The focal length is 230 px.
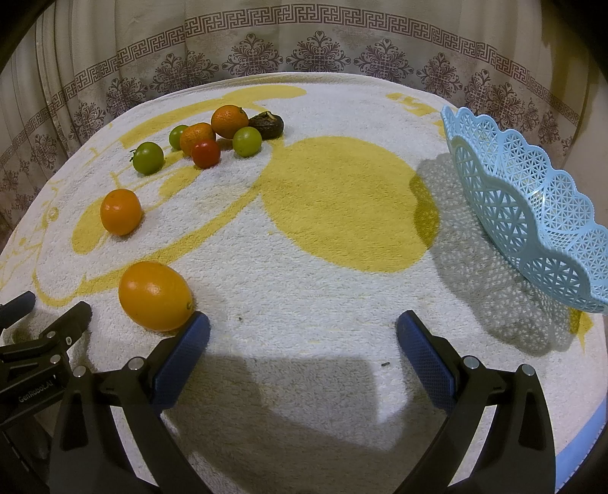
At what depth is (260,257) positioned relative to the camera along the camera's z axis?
13.4 cm

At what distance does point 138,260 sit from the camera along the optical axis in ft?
0.442

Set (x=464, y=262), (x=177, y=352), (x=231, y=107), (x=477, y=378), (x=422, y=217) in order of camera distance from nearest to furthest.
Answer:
(x=477, y=378)
(x=177, y=352)
(x=464, y=262)
(x=422, y=217)
(x=231, y=107)

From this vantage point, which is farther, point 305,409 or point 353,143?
point 353,143

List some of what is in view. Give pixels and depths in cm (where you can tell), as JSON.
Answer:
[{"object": "patterned beige curtain", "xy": [304, 49], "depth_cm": 37.6}, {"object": "light blue lattice basket", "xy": [532, 212]}, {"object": "red tomato", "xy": [206, 154], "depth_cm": 18.5}, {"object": "dark brown fruit", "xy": [268, 124], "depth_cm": 21.1}]

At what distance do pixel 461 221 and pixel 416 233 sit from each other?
44mm

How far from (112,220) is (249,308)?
0.129 m

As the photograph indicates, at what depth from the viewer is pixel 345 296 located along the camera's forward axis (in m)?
0.118

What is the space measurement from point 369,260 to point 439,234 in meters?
0.056

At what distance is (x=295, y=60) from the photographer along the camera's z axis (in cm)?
40.2

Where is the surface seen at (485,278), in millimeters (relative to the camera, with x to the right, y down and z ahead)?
(117, 19, 114)

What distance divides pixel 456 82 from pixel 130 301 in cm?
72.6

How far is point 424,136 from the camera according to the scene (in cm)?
21.9

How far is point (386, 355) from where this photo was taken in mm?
98

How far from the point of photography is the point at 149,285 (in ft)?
0.306

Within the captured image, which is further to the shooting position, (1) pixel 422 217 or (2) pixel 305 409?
(1) pixel 422 217

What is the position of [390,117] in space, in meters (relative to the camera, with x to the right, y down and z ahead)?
(0.113, -0.168, 0.247)

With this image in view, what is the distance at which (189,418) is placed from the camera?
3.15 inches
